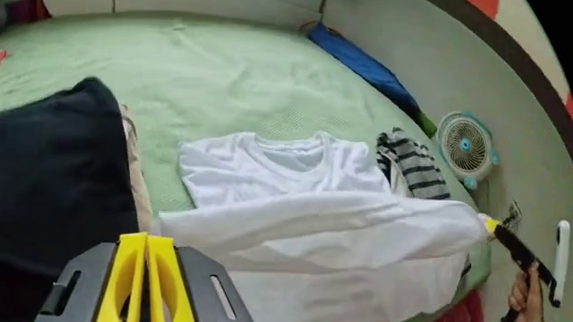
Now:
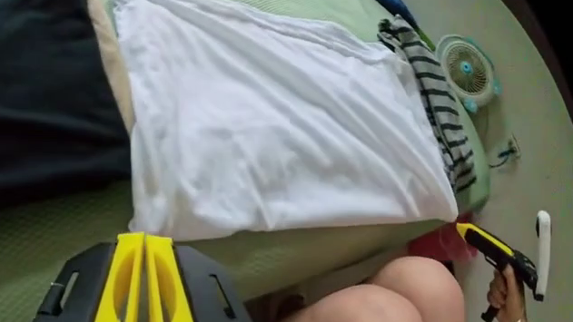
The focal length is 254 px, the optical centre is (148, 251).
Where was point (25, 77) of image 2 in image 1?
[84, 248]
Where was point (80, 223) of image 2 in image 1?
out of view
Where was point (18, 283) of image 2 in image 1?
out of view
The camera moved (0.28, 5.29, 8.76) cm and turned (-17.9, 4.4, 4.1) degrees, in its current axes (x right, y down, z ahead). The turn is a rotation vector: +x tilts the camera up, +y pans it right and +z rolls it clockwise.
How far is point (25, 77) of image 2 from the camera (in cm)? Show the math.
Match in image 1: (84, 248)
Lens distortion: too large to triangulate
Depth ~ 14.8 cm
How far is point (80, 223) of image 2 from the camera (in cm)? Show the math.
Match in image 1: out of view, so can't triangulate
Depth ~ 19.9 cm
